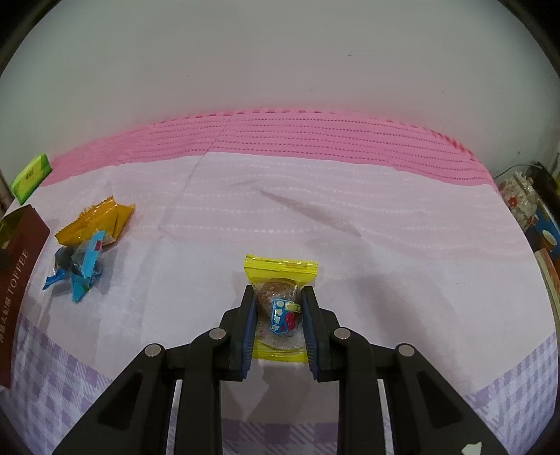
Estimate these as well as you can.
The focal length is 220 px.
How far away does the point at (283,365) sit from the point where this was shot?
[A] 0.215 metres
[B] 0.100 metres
[B] 0.100 metres
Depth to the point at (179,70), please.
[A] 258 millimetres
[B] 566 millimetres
[A] 258 millimetres
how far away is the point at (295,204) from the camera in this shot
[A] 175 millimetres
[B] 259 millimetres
[A] 175 millimetres
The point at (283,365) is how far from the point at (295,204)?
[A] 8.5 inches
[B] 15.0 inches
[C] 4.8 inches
[C] 4.8 inches
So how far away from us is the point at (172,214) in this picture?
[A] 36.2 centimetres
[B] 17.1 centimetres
[B] 17.1 centimetres
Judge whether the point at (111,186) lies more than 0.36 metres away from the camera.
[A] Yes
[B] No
[B] No
